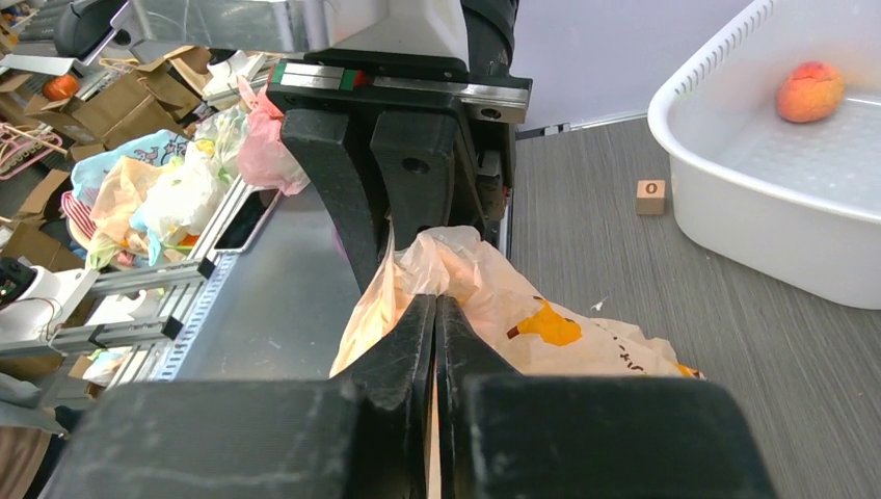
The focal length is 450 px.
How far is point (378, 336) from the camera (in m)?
0.156
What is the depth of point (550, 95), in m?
0.740
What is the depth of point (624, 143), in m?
0.632
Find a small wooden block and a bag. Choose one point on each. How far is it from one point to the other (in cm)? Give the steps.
Small wooden block: pixel (649, 187), depth ≈ 53.0 cm
Bag: pixel (460, 269), depth ≈ 14.6 cm
Offset in the image plane ≈ 25.3 cm
Depth offset = 53.0 − 14.6 = 38.4 cm
Straight-line distance = √(offset in the image plane² + depth offset²) = √(25.3² + 38.4²) = 46.0 cm
